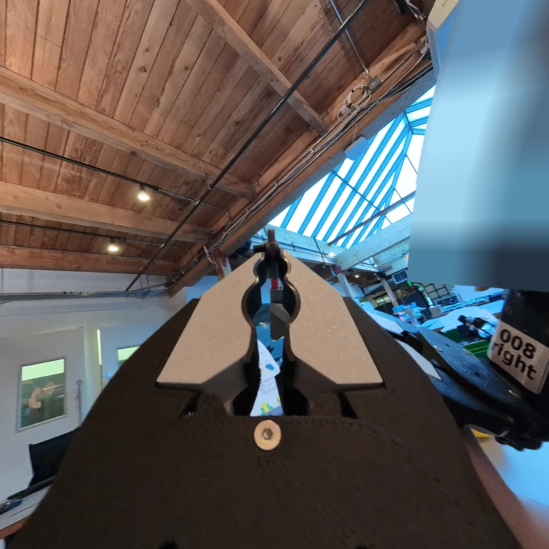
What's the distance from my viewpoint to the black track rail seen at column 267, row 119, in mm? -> 2110
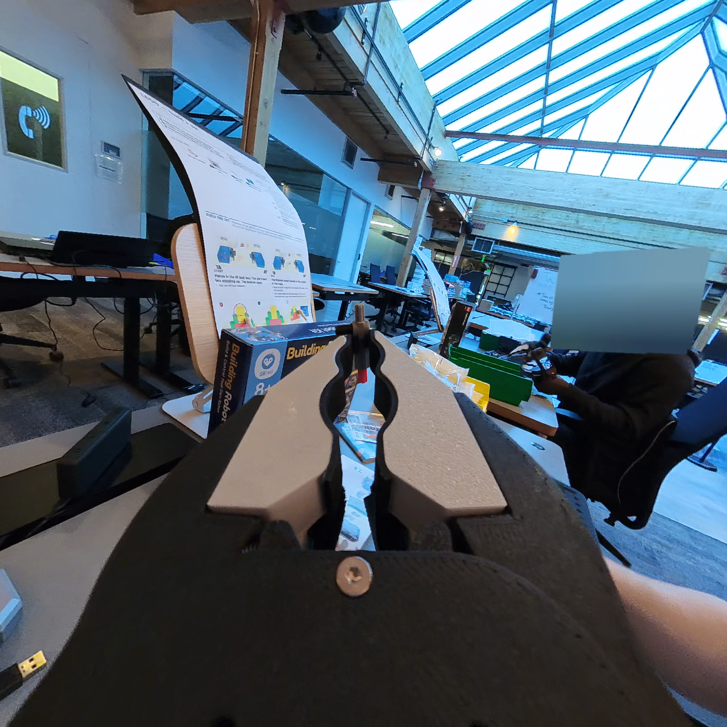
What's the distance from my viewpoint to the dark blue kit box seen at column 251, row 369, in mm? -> 388
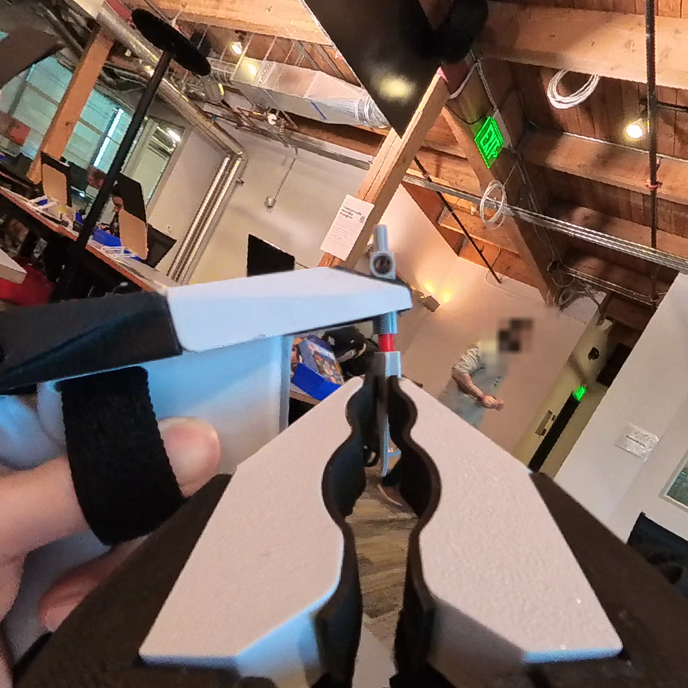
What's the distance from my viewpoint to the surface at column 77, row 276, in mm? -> 3721
